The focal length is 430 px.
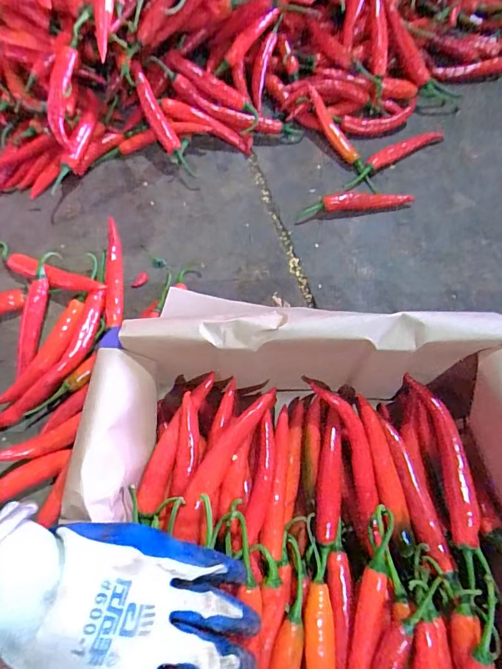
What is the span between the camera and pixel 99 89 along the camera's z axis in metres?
0.571

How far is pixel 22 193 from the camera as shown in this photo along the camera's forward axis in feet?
1.802

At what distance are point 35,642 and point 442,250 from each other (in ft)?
1.671

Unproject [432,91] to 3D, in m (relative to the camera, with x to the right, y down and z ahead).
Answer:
(0.241, -0.323, 0.574)

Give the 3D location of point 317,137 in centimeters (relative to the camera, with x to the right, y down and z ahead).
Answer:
(8.7, -25.8, 56.6)

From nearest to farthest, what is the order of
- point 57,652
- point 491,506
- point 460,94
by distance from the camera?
point 57,652
point 491,506
point 460,94

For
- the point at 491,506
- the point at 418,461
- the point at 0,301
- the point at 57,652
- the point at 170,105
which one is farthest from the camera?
the point at 170,105

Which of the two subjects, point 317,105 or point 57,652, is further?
point 317,105

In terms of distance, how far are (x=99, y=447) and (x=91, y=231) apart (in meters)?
0.311

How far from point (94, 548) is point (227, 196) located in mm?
418

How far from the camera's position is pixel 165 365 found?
14.73 inches

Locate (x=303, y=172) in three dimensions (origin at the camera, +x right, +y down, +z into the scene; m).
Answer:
(0.066, -0.206, 0.550)

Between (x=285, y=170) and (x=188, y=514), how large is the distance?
0.424 metres

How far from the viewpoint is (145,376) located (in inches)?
13.92

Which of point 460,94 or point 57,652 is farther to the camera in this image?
point 460,94

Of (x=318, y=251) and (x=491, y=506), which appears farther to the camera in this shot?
(x=318, y=251)

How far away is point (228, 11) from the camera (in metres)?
0.521

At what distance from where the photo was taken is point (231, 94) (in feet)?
1.760

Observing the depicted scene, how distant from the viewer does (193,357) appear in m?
0.354

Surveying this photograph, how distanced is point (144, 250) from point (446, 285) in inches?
13.86

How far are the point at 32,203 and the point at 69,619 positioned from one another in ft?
1.577

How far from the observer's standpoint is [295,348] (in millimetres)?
339

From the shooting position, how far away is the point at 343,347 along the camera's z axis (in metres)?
0.335
